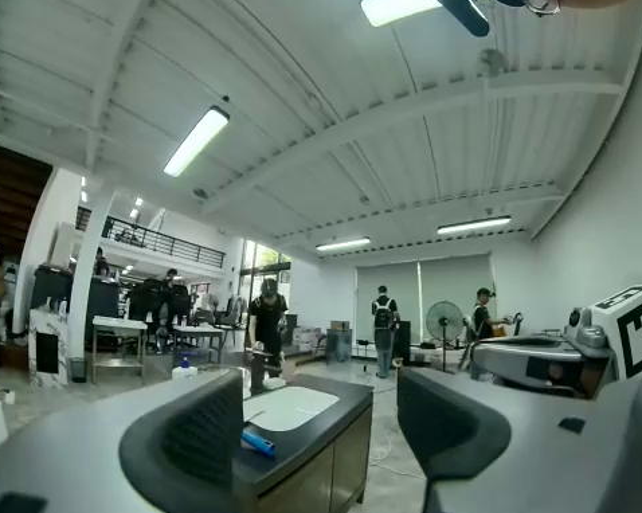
**Measured from the camera, is the spot at pixel x=165, y=337 farther than the spot at pixel x=281, y=149? Answer in JSON.**
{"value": true}

**Measured from the camera, is the spot at pixel x=331, y=438 farther than the spot at pixel x=241, y=147? Answer in JSON.**
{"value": false}

**Measured from the camera, is the spot at pixel x=422, y=292 farther than the spot at pixel x=490, y=136? Answer in JSON.**
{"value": true}

**What's the distance to the spot at pixel x=376, y=165 from the camera position in m? Answer in JSON.**
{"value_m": 2.51}

**How far apart are the spot at pixel x=490, y=136 and the spot at pixel x=281, y=149 in real space, point to point in m? Answer in JSON.**
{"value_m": 2.44}

**What's the distance between the spot at pixel x=376, y=165 and the spot at pixel x=165, y=337 in m? Answer in JSON.**
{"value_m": 4.71}

